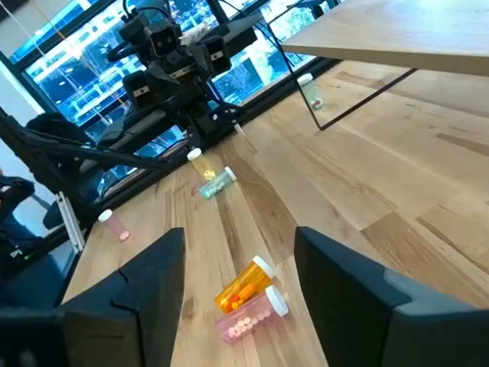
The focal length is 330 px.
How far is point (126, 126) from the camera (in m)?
1.153
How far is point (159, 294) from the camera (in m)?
0.070
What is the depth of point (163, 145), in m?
1.074
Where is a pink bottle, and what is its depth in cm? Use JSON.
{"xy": [264, 309], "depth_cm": 30.2}
